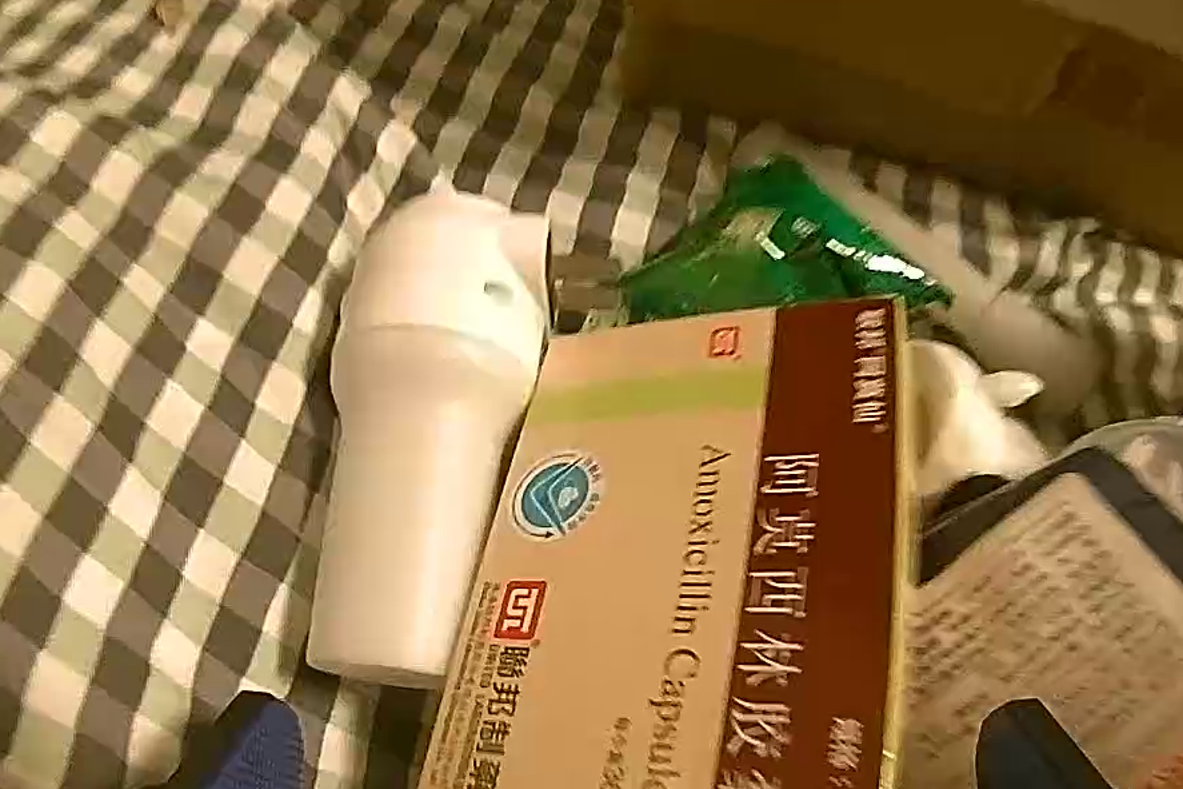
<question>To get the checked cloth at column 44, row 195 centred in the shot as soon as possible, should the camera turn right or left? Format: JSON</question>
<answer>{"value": "left"}</answer>
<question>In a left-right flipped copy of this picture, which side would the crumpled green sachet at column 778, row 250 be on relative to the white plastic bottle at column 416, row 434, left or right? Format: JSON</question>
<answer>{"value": "left"}</answer>
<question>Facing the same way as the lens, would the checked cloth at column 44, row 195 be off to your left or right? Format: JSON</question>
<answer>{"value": "left"}</answer>
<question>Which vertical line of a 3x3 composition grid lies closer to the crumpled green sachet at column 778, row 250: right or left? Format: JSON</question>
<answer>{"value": "right"}</answer>
